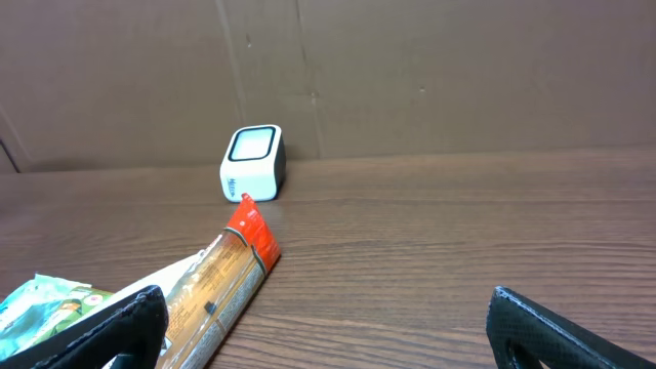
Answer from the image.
from the fingertips, is the green packet @ <85, 297> under 160 millimetres away
Return a boolean.

false

After a 100 millimetres push forward along its pointing axis, is the end effector still shy of the long packet @ <215, 288>? Return a boolean.

true

Camera view: the long packet @ <215, 288> left or right of the gripper?

left

